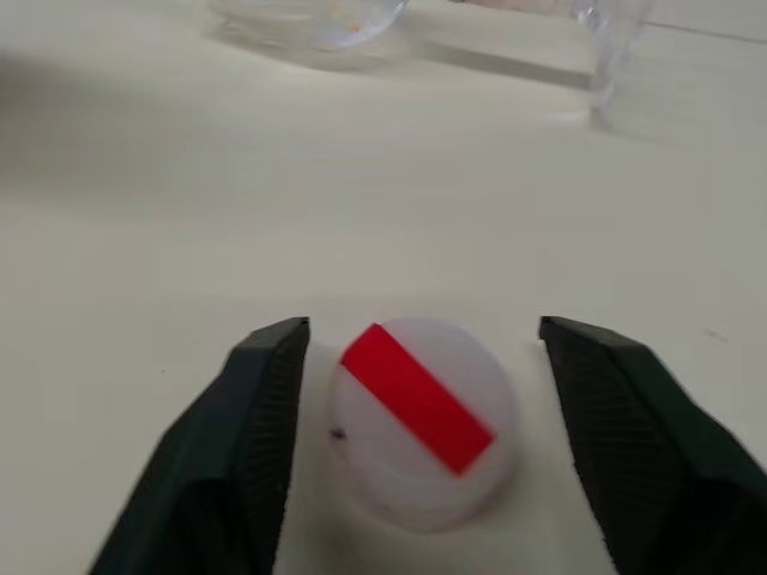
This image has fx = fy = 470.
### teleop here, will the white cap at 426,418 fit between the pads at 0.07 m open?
Yep.

